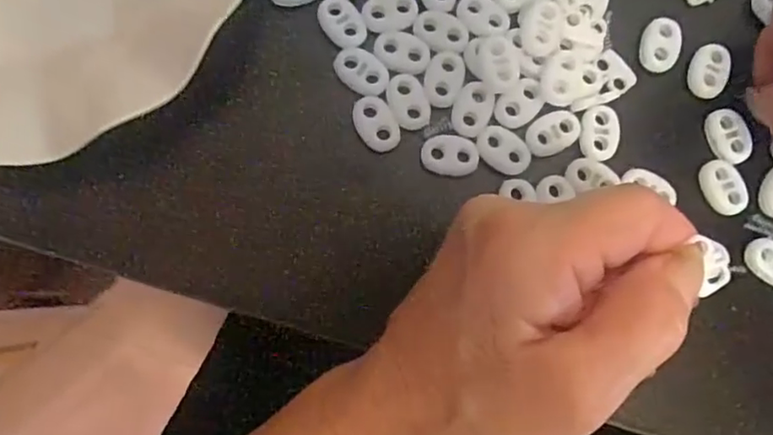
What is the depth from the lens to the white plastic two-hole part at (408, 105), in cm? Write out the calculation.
Edges: (396, 75), (420, 129)
Actual size across the line of sight ≈ 2.3 cm
Size in pixels = sqrt((420 - 396)^2 + (129 - 75)^2) = 59 px
Focal length ≈ 590 px
Depth = focal length * actual size / size in pixels = 590 * 2.3 / 59 = 23.0 cm
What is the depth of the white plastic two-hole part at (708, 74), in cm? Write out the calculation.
Edges: (709, 43), (708, 99)
Actual size across the line of sight ≈ 2.3 cm
Size in pixels = sqrt((709 - 708)^2 + (99 - 43)^2) = 56 px
Depth = focal length * actual size / size in pixels = 590 * 2.3 / 56 = 24.2 cm
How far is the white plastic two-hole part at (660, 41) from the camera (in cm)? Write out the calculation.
Edges: (660, 17), (660, 73)
Actual size across the line of sight ≈ 2.3 cm
Size in pixels = 73 - 17 = 56 px
Depth = focal length * actual size / size in pixels = 590 * 2.3 / 56 = 24.2 cm
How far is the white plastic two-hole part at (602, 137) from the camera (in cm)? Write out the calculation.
Edges: (599, 105), (599, 161)
Actual size across the line of sight ≈ 2.2 cm
Size in pixels = 161 - 105 = 56 px
Depth = focal length * actual size / size in pixels = 590 * 2.2 / 56 = 23.2 cm
